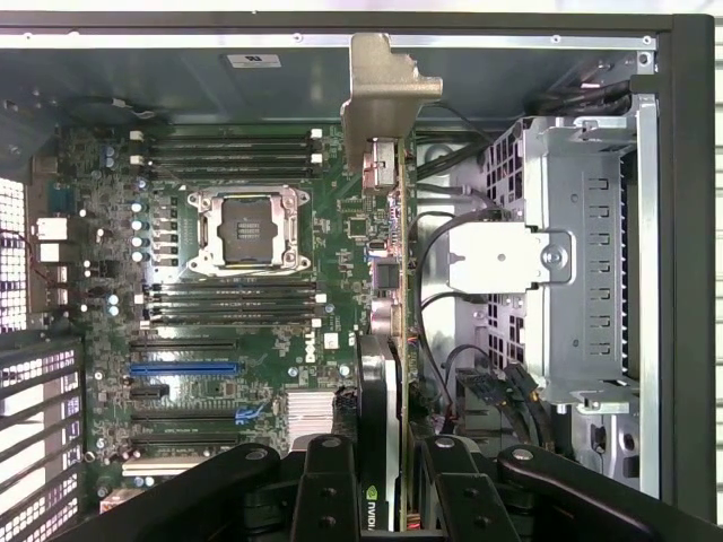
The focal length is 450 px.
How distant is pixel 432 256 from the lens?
1.277ft

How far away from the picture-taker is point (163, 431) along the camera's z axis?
37.7 centimetres

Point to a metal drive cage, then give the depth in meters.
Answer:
(575, 260), 0.306 meters

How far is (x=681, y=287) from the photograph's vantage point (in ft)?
0.786

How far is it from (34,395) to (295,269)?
0.211 metres

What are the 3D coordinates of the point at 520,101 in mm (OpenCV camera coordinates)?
(122, -133, 337)

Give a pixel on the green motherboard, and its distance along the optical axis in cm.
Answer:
(226,283), 37.6 cm

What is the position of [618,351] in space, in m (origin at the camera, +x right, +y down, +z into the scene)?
(0.180, 0.053, 0.308)

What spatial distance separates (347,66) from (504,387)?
23.0 cm

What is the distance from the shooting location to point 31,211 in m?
0.343

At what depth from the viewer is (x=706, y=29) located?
0.240 meters

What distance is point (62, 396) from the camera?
34.8cm

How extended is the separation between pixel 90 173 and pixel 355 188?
0.739 ft

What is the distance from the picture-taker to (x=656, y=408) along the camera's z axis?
242mm

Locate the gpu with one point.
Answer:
[391, 295]

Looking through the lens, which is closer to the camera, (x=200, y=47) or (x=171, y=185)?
(x=200, y=47)

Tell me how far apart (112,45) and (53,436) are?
287 mm

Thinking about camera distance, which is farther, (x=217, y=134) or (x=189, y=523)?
(x=217, y=134)

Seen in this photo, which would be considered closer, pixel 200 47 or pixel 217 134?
pixel 200 47

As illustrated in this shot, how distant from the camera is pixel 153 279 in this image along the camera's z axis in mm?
375
